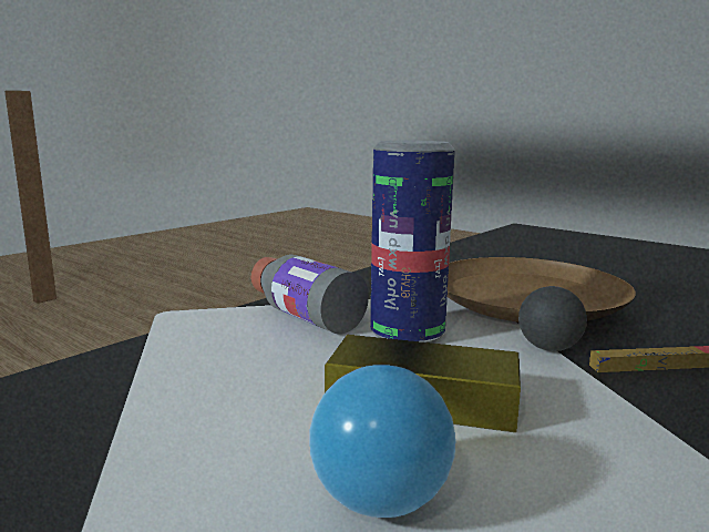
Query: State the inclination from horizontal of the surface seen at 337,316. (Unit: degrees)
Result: Approximately 90 deg
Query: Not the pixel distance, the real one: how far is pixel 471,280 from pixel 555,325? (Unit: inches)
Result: Approximately 7 inches
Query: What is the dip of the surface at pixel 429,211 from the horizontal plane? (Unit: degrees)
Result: Approximately 90 deg
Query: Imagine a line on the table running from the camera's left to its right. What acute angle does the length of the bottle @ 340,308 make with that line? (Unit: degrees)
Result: Approximately 48 deg
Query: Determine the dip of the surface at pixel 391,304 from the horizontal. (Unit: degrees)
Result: Approximately 90 deg
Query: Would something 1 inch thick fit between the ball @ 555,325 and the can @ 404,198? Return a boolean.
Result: True
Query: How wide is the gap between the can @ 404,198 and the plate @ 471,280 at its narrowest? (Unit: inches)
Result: Approximately 1 inch
